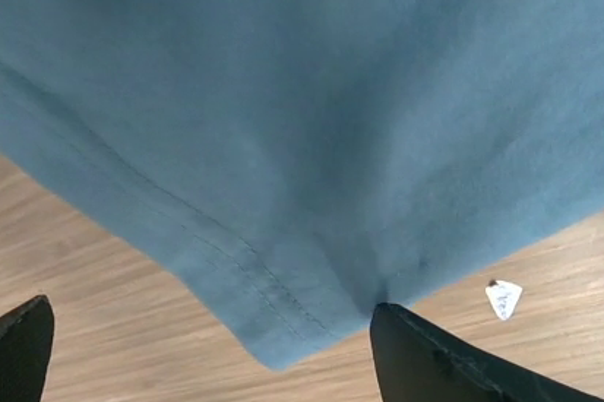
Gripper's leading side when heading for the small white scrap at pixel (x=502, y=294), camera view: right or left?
right
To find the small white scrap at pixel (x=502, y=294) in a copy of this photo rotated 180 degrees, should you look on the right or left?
left
